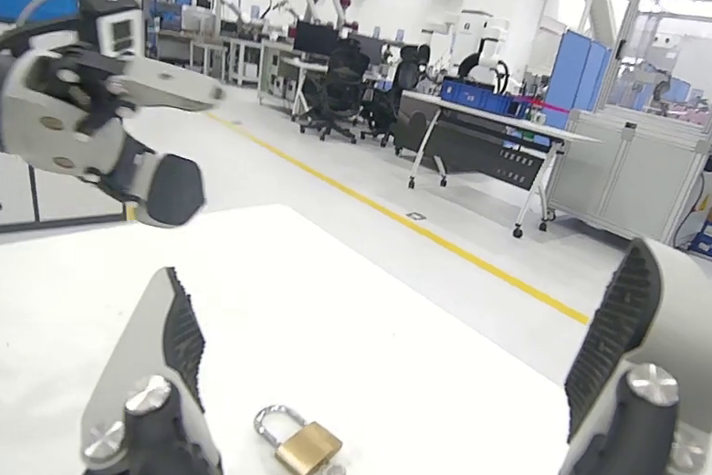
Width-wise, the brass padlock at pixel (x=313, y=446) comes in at 37 mm.
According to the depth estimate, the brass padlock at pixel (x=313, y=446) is 354 mm from the camera.
